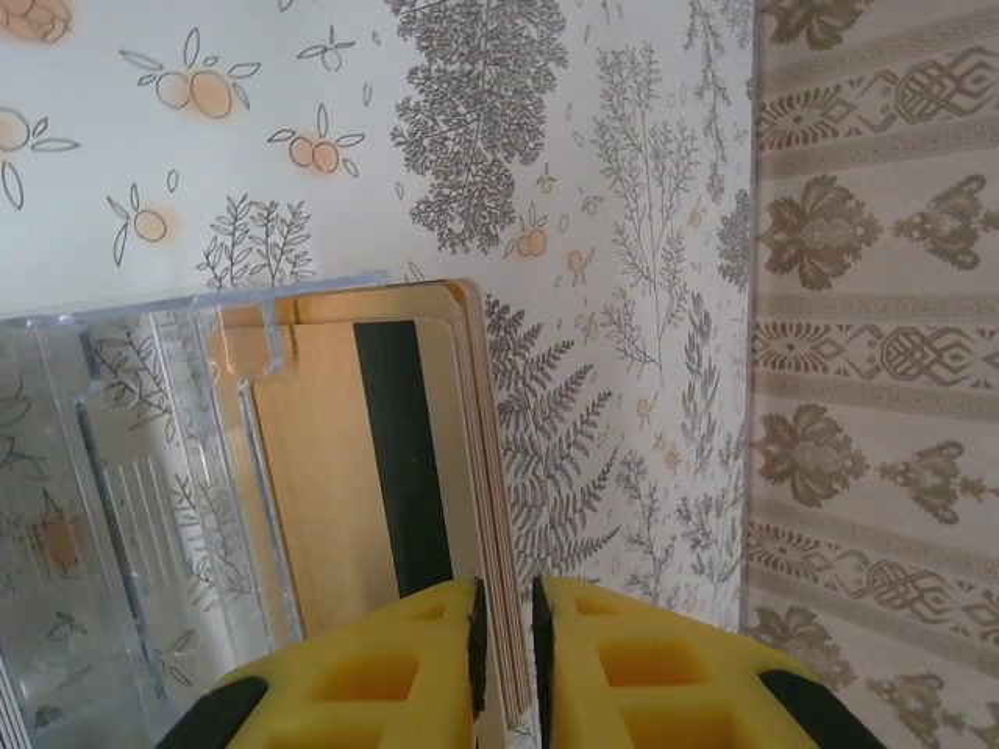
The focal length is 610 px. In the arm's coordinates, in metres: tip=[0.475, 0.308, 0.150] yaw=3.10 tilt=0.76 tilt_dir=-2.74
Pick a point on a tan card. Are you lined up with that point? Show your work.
Tan card: pixel (392, 470)
Going straight down, the gripper lands at: (449, 571)
Gap right in the image: about -0.006 m
Gap up in the image: about 0.018 m
Image right, in the arm's axes = (cos(yaw), sin(yaw)) = (cos(3.10), sin(3.10)) = (-0.999, 0.042)
Image up, in the arm's axes = (-sin(yaw), cos(yaw)) = (-0.042, -0.999)
Move = gap right * image right + gap up * image up = -0.006 * (-0.999, 0.042) + 0.018 * (-0.042, -0.999) = (0.005, -0.018) m
Target = tip + move = (0.475, 0.308) + (0.005, -0.018) = (0.480, 0.290) m
Length of the move = sqrt(0.005^2 + (-0.018)^2) = 0.019 m
Lined up (within 0.02 m)? 0.019 < 0.02, so yes
